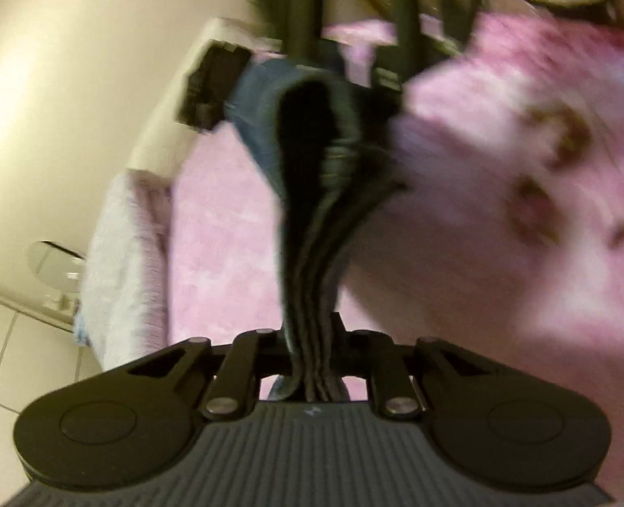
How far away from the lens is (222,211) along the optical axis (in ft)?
2.095

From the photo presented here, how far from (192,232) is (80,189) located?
3.958ft

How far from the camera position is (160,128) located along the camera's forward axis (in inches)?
49.38

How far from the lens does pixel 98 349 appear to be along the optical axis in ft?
3.385

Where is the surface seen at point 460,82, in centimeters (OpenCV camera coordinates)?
(13.3, -15.6, 22.4)

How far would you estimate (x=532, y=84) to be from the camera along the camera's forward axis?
0.165 meters

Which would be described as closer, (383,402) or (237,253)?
(383,402)

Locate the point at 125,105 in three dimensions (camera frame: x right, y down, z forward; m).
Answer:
(-0.959, -0.759, 1.235)

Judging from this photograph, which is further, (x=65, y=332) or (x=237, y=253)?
(x=65, y=332)

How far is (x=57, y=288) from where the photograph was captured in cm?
157.1

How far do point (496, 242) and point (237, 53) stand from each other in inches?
48.27

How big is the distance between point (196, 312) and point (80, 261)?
1.614 meters

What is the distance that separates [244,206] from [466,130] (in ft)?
1.343

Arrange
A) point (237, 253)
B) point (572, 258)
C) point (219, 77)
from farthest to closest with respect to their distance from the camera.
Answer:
1. point (219, 77)
2. point (237, 253)
3. point (572, 258)

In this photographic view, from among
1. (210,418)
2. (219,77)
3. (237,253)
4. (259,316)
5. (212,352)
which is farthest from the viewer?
(219,77)

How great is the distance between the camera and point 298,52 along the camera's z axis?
140 millimetres

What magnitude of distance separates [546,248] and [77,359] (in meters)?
2.417

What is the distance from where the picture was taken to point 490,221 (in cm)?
18.5

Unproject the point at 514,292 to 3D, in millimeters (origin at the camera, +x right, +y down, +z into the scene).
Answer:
(127, 24, 162)

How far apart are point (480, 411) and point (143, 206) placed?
1.303 m

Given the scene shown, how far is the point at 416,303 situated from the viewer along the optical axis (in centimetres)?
21.4

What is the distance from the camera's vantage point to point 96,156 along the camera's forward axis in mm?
1318

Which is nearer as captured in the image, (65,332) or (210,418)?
(210,418)
